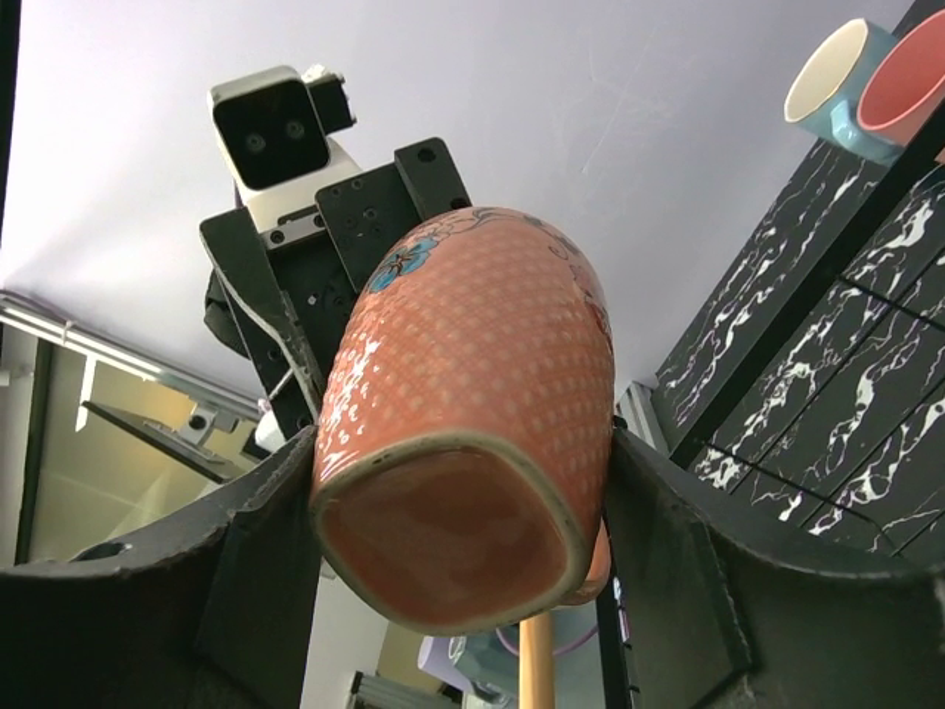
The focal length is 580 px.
Q: How big is the terracotta cup at pixel 464,446 along its longest side in mm? Leave out the unit.
A: 108
Q: Which is closer: the mug at pixel 829,87, the terracotta cup at pixel 464,446?
A: terracotta cup
Q: Please check if the terracotta cup at pixel 464,446's width goes beyond 30 mm. (Y/N)
A: Y
